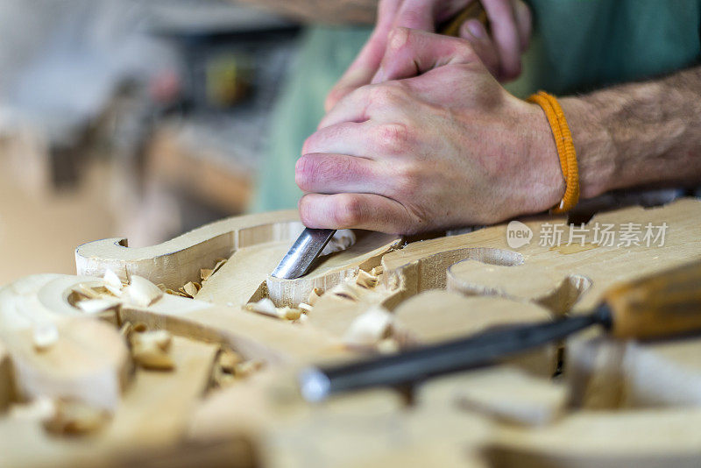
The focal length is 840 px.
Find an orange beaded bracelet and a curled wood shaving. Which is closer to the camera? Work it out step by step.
Orange beaded bracelet: at (562, 149), depth ≈ 49.0 cm
Curled wood shaving: at (75, 418), depth ≈ 31.8 cm
Compare the depths: 31.8 < 49.0
Closer to the camera: curled wood shaving
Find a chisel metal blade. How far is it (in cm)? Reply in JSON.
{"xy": [441, 356], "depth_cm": 30.9}
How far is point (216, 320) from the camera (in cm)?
37.1
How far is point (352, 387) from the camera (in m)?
0.30
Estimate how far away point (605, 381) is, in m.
0.34
